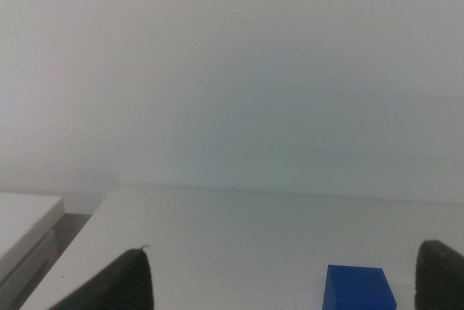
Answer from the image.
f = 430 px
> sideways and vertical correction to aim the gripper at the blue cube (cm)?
Jog 6.9 centimeters to the right and 15.7 centimeters down.
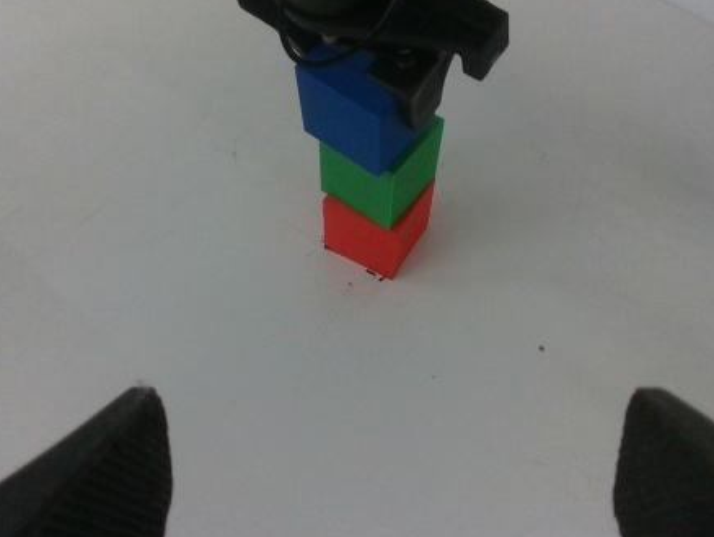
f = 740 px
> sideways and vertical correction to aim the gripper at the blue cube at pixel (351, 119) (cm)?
Jog 0.9 centimeters to the left and 0.8 centimeters up.
